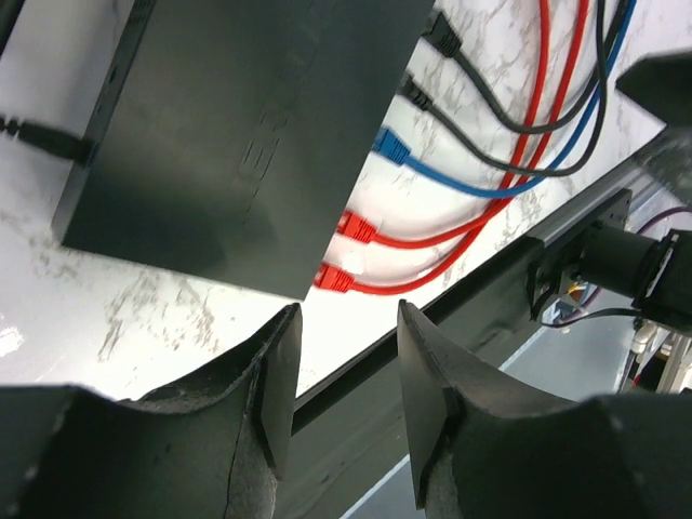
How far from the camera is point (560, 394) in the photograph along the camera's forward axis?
60.6 centimetres

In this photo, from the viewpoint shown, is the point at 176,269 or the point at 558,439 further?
the point at 176,269

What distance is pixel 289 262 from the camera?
18.3 centimetres

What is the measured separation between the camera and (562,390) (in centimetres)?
60.4

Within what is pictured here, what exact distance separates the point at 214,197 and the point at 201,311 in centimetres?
6.6

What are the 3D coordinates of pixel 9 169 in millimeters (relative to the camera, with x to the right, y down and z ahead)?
(-108, -29, 132)

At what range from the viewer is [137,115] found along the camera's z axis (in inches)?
4.99

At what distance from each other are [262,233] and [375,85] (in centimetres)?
7.9

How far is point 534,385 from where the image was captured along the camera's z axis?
20.38 inches

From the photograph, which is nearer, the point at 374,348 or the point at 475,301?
the point at 374,348

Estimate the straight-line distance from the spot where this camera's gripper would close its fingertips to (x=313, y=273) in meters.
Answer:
0.049

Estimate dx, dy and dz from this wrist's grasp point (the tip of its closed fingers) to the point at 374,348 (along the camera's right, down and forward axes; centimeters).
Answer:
(1.7, 4.3, 14.7)

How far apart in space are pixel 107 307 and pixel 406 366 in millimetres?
120

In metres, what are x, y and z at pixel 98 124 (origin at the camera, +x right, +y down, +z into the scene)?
(-0.078, -0.042, 0.129)

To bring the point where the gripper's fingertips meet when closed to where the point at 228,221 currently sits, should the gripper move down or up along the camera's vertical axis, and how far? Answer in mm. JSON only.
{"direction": "up", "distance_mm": 34}

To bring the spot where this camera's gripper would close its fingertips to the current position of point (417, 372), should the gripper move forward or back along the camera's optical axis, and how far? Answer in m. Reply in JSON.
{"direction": "back", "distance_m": 0.045}

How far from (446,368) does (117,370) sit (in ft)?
0.492

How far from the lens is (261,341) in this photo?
10.7cm

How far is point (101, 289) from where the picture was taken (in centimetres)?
16.2

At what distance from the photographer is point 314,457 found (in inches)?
11.08

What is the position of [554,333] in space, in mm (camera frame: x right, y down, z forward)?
(239, 86, 499)

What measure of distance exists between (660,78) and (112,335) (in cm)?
23.7

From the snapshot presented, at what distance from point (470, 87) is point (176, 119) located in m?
0.187

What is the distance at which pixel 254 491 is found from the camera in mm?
78

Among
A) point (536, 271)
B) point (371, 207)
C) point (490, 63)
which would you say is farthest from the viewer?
point (536, 271)

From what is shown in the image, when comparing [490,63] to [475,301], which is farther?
[475,301]

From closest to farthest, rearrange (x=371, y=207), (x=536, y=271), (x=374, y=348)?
(x=371, y=207), (x=374, y=348), (x=536, y=271)
